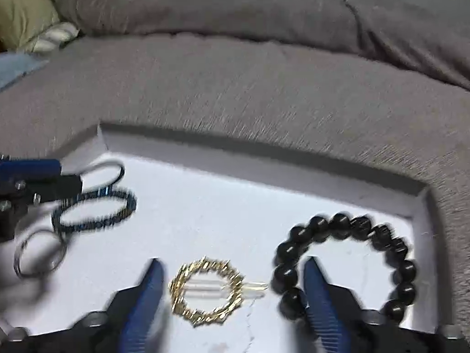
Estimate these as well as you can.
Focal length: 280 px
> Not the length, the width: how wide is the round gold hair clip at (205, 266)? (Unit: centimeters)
about 4.0 cm
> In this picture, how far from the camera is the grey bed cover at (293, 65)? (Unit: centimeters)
about 43.1 cm
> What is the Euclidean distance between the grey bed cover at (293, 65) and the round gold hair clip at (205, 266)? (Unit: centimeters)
about 39.5 cm
